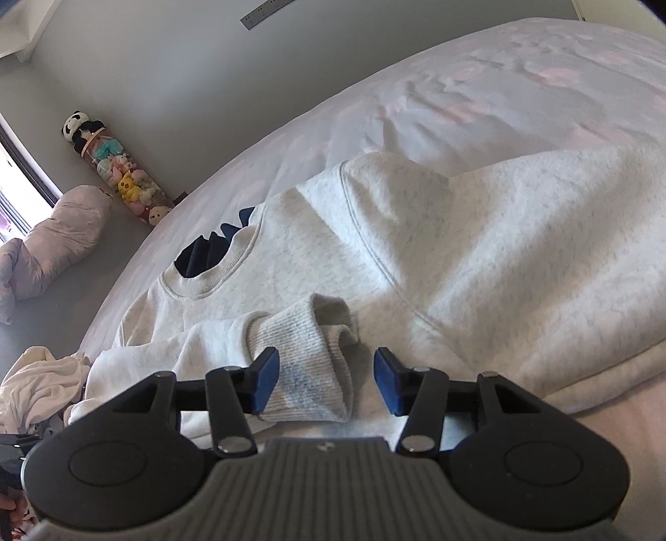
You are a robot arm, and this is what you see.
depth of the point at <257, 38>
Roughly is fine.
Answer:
126cm
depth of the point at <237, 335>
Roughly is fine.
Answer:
17cm
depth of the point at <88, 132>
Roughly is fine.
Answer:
146cm
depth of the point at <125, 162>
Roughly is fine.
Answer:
166cm
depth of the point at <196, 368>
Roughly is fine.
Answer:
18cm
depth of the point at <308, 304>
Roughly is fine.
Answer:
15cm
